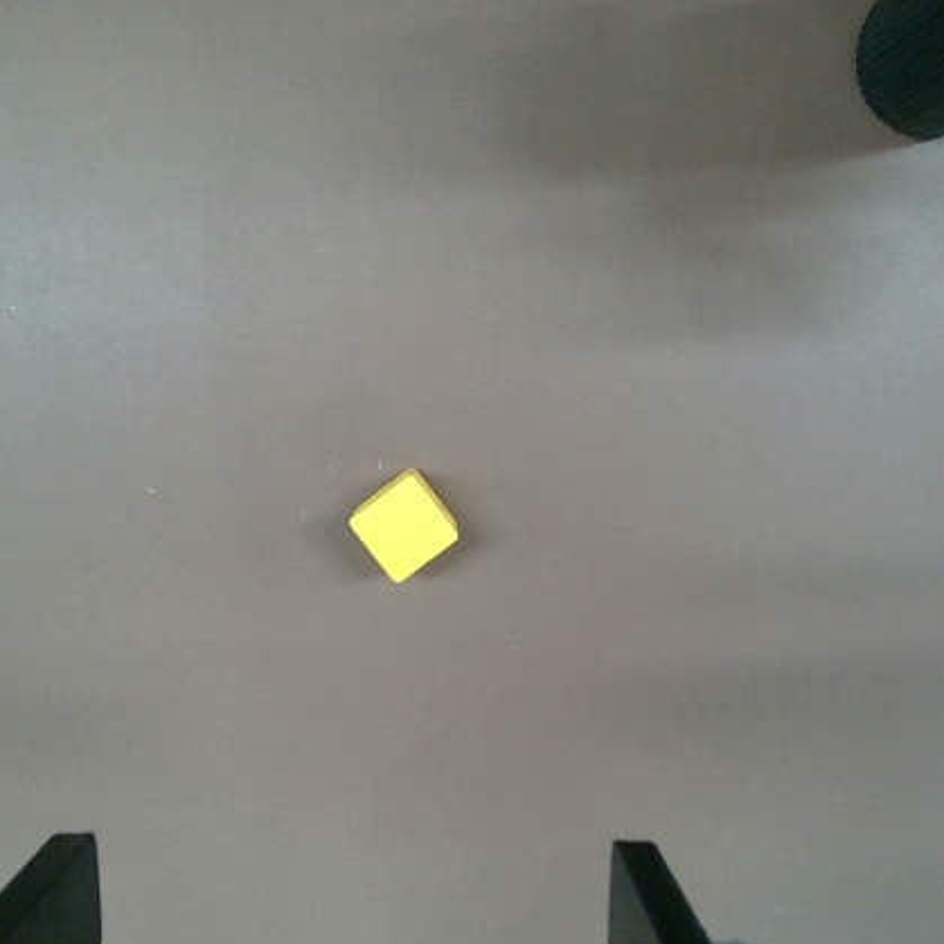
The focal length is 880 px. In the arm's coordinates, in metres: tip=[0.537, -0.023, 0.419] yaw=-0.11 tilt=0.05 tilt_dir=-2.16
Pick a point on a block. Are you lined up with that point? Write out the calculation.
Block: at (402, 523)
Going straight down, the gripper lands at: (410, 544)
Offset right in the image ~ -0.005 m
Offset up in the image ~ 0.012 m
Image right, in the arm's axes = (cos(yaw), sin(yaw)) = (cos(-0.11), sin(-0.11)) = (0.994, -0.110)
Image up, in the arm's axes = (-sin(yaw), cos(yaw)) = (0.110, 0.994)
Move = offset right * image right + offset up * image up = -0.005 * (0.994, -0.110) + 0.012 * (0.110, 0.994) = (-0.004, 0.012) m
New position = tip + move = (0.537, -0.023) + (-0.004, 0.012) = (0.533, -0.011) m
Distance to move = sqrt((-0.004)**2 + 0.012**2) = 0.013 m
Lined up (within 0.02 m)? 0.013 < 0.02, so yes
